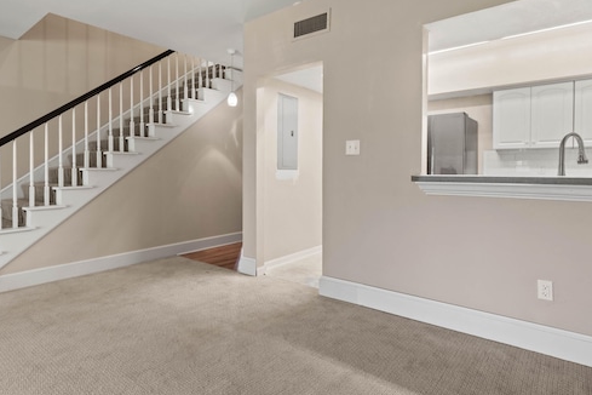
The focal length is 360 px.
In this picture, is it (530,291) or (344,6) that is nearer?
(530,291)

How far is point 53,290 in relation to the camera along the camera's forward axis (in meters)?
3.22

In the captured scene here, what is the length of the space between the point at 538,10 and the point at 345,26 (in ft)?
4.28

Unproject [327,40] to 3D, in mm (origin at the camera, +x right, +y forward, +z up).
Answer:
(268, 3121, 1370)

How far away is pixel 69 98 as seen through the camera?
4370mm

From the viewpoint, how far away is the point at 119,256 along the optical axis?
13.3ft

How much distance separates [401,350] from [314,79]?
287 cm

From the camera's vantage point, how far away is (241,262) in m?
3.96

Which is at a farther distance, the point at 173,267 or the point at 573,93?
the point at 173,267

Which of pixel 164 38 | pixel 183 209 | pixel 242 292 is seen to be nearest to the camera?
pixel 242 292

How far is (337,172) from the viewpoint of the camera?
124 inches

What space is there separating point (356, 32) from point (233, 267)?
2.77 m

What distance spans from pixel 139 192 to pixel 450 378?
3.64 metres

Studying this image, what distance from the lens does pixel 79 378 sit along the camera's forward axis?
6.12ft

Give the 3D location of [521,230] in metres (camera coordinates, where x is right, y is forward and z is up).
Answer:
(1.39, 2.42, -0.20)

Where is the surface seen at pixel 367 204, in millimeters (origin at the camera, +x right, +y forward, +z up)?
(563, 2997, -47)

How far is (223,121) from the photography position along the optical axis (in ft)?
17.2

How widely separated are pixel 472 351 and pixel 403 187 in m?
1.13

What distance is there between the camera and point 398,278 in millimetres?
2890

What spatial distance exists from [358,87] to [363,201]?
928 millimetres

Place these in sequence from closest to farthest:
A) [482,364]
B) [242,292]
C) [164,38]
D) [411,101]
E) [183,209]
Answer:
[482,364], [411,101], [242,292], [164,38], [183,209]

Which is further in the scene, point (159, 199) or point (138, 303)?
point (159, 199)

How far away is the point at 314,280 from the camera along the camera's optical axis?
12.3 feet
